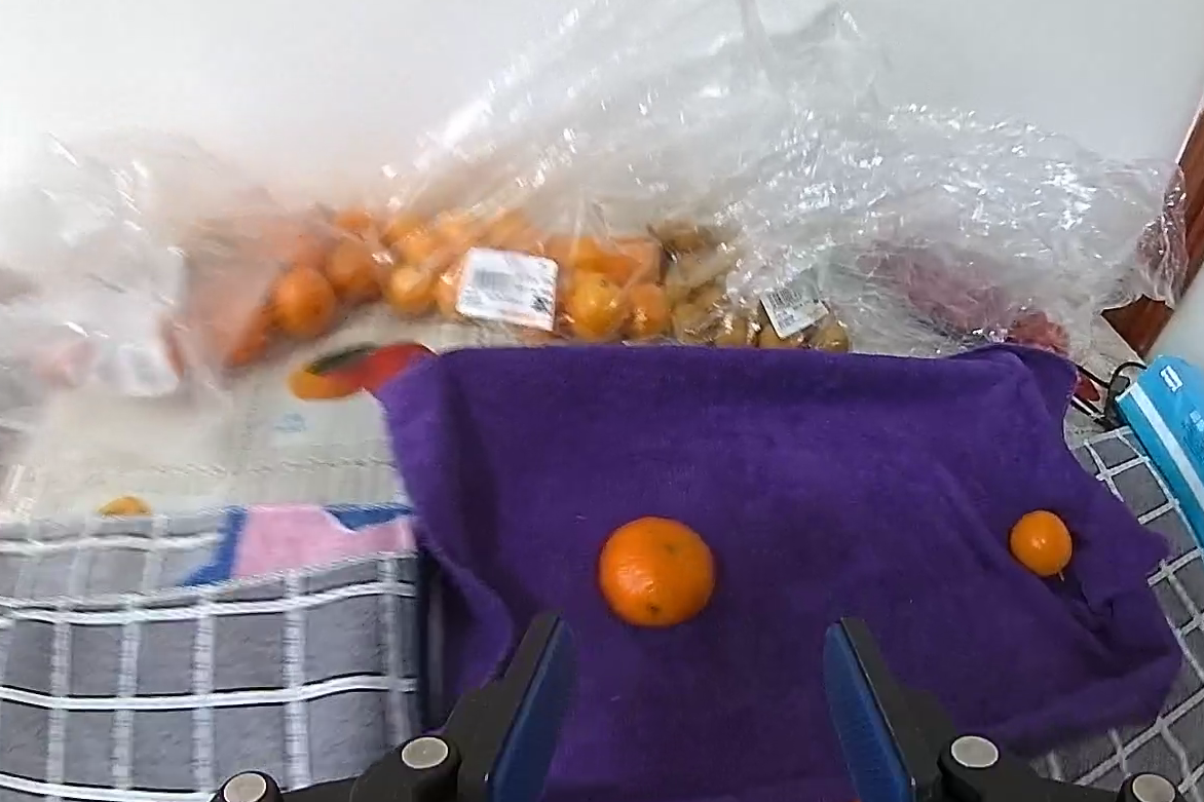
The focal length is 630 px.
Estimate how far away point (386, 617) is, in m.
0.212
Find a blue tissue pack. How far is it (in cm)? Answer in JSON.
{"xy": [1174, 413], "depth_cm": 34.7}
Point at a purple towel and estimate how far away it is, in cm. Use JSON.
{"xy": [866, 487], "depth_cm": 30.4}
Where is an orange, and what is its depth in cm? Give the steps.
Location: (655, 571)
Opposite edges: (598, 571), (714, 571)
Apparent span = 714 - 598 = 116 px
Actual span ~ 4.2 cm
Depth = focal length * actual span / apparent span = 630 * 4.2 / 116 = 22.8 cm
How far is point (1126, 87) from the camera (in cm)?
39.0
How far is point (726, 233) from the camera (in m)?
0.344
